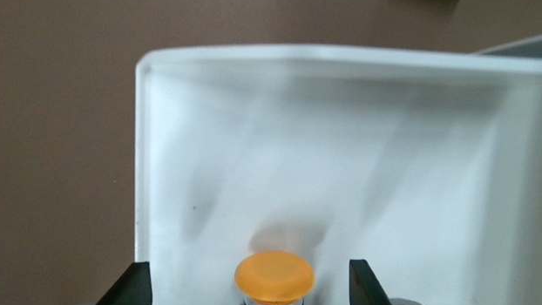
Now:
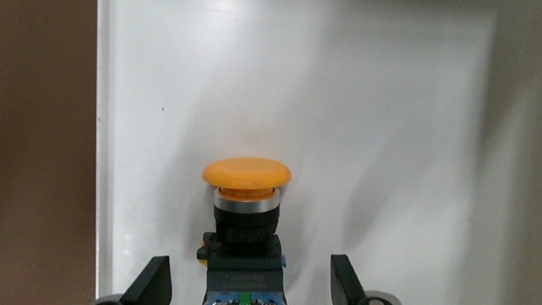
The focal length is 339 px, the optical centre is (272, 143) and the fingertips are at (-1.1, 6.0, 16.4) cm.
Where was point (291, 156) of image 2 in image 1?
[312, 248]
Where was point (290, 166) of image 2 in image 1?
[311, 260]
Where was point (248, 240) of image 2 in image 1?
out of view
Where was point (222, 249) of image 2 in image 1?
out of view
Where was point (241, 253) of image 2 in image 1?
out of view
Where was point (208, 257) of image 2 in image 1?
out of view
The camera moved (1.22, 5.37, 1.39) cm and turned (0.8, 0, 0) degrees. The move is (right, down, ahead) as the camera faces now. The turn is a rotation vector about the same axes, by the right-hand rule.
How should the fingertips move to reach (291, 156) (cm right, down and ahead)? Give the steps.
Match in image 1: (312, 248)
Lens distortion: small
With the camera's turn undone = (312, 248) rotated by (-0.8, 0, 0) degrees = (312, 253)
Parallax in y = 253 - 156 = 97 px
Pixels from centre = 253 - 143 = 110 px
Depth = (focal length * move down - pixels from centre * move ahead) / parallax = (339 * 5.37 - 110 * 1.39) / 97 = (1820.43 - 152.9) / 97 = 1667.53 / 97 = 17.2 cm
Right of the camera = (x - centre x) * depth / focal length = (291 - 272) * 17.2 / 339 = 1.0 cm
Down from the camera = (y - centre y) * depth / focal length = (156 - 143) * 17.2 / 339 = 0.7 cm
From the fingertips = (right, down, depth) - fingertips = (1.0, 0.7, 17.2) - (-1.1, 6.0, 16.4) = (2.1, -5.3, 0.8) cm
If I closed now, would that point be between the fingertips? no
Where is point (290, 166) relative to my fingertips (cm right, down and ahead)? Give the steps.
Match in image 1: (311, 260)
Lens distortion: small
With the camera's turn undone = (311, 260) rotated by (-0.8, 0, 0) degrees = (311, 265)
Parallax in y = 265 - 166 = 99 px
Pixels from centre = 265 - 143 = 122 px
Depth = (focal length * move down - pixels from centre * move ahead) / parallax = (339 * 5.37 - 122 * 1.39) / 99 = (1820.43 - 169.58) / 99 = 1650.85 / 99 = 16.7 cm
Right of the camera = (x - centre x) * depth / focal length = (290 - 272) * 16.7 / 339 = 0.9 cm
Down from the camera = (y - centre y) * depth / focal length = (166 - 143) * 16.7 / 339 = 1.1 cm
From the fingertips = (right, down, depth) - fingertips = (0.9, 1.1, 16.7) - (-1.1, 6.0, 16.4) = (2.0, -4.9, 0.3) cm
If I closed now, would that point be between the fingertips? no
